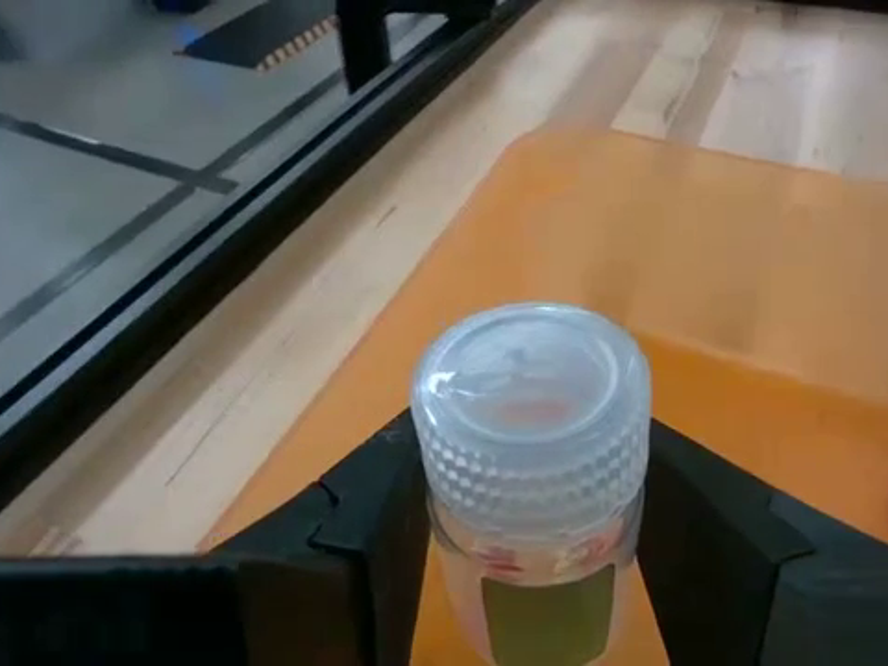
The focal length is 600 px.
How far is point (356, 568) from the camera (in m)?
0.062
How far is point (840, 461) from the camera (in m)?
0.173
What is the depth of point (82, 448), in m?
0.187
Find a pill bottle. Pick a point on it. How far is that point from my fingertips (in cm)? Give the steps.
Where the fingertips would meet: pixel (535, 443), depth: about 11.0 cm
Pill bottle: pixel (531, 472), depth: about 7.6 cm
Forward = object depth - fingertip depth = 7.6 - 11.0 = -3.4 cm
Right of the fingertips: about -0.4 cm
Down from the fingertips: about -0.2 cm
Straight-line distance = sqrt(forward^2 + right^2 + down^2) = sqrt((-3.4)^2 + (-0.4)^2 + (-0.2)^2) = 3.4 cm
